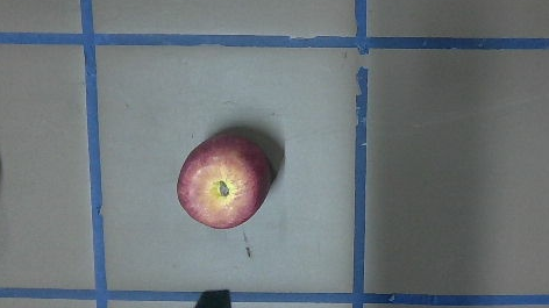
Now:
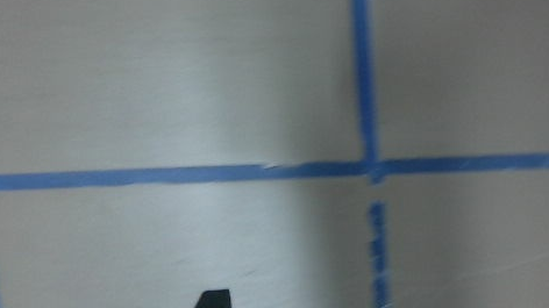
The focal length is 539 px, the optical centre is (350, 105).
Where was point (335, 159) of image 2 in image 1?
[336, 35]
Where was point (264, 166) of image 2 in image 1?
[290, 37]
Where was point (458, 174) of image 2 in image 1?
[420, 50]
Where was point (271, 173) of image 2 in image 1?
[294, 42]
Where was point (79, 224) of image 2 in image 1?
[162, 72]
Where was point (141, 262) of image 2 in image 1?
[201, 101]
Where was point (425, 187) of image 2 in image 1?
[396, 58]
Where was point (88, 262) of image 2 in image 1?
[166, 99]
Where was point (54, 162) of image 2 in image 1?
[149, 27]
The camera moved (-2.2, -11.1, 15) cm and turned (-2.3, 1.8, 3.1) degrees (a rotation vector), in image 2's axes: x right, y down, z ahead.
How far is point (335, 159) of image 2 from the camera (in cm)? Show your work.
Same point in image 1: (336, 35)
Lens distortion: small
Corrected for the turn = (336, 35) rotated by (2.3, -1.8, -3.1) degrees = (315, 14)
Disparity in y = 14 - 159 = -145 px
Pixels from centre = 14 - 105 = -91 px
Depth = (focal length * move down - pixels from centre * move ahead) / disparity = (539 * (-11.1) - (-91) * 15) / (-145) = (-5982.9 - (-1365)) / (-145) = -4617.9 / (-145) = 31.8 cm
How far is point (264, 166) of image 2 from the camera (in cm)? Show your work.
Same point in image 1: (290, 37)
Lens distortion: small
Corrected for the turn = (290, 37) rotated by (2.3, -1.8, -3.1) degrees = (268, 18)
Disparity in y = 18 - 166 = -148 px
Pixels from centre = 18 - 105 = -87 px
Depth = (focal length * move down - pixels from centre * move ahead) / disparity = (539 * (-11.1) - (-87) * 15) / (-148) = (-5982.9 - (-1305)) / (-148) = -4677.9 / (-148) = 31.6 cm
